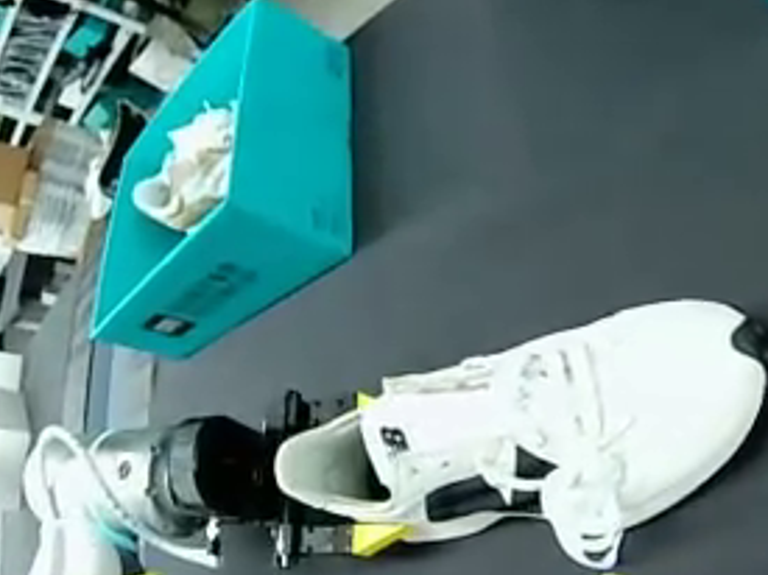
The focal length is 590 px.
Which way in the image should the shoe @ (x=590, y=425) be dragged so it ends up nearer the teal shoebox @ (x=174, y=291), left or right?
Left.
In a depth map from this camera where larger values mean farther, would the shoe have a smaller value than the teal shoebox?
Yes.
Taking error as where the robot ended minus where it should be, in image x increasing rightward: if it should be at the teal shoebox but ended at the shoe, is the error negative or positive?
Positive.
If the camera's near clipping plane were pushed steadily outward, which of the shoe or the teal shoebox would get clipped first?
The shoe.
